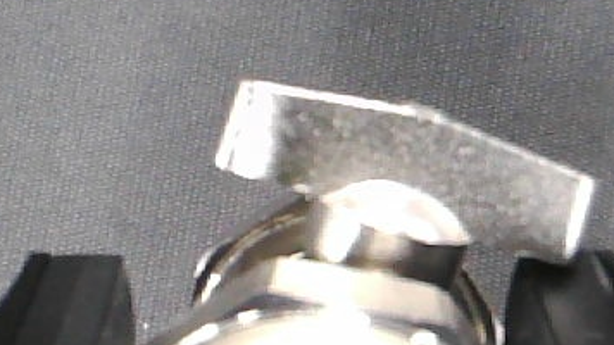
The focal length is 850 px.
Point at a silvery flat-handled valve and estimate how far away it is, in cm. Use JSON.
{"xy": [325, 145], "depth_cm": 10.1}
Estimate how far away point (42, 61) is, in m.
0.29
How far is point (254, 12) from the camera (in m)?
0.29
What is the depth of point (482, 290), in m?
0.18
